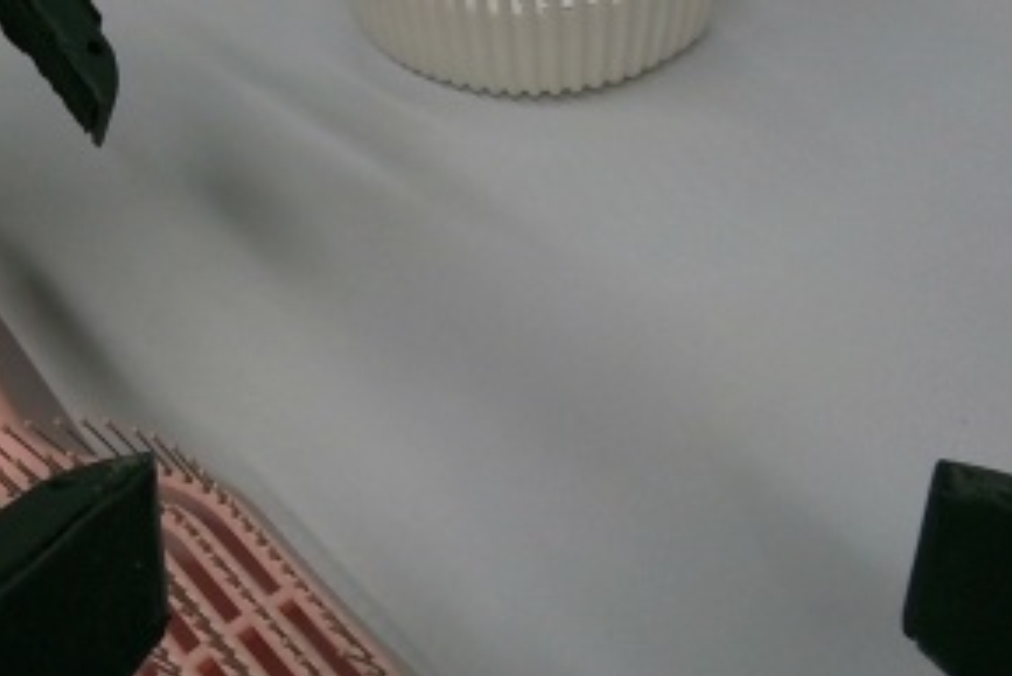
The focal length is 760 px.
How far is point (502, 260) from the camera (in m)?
0.220
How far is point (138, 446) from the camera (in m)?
0.198
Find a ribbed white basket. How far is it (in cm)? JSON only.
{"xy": [491, 43], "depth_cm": 24.6}
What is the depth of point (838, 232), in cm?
21.2
